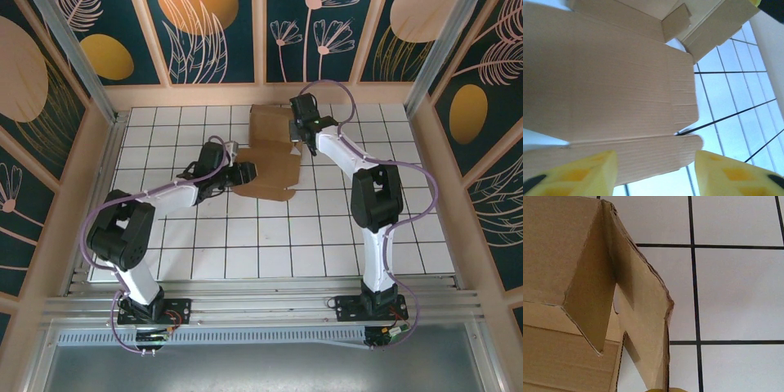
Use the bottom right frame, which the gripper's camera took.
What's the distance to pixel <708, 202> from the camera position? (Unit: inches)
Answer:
11 in
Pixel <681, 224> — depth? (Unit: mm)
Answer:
275 mm
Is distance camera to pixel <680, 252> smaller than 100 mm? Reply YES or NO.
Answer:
NO
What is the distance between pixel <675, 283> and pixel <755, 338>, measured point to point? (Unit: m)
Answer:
0.09 m
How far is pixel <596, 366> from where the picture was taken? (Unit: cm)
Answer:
22 cm
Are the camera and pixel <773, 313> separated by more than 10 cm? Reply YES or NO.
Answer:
YES
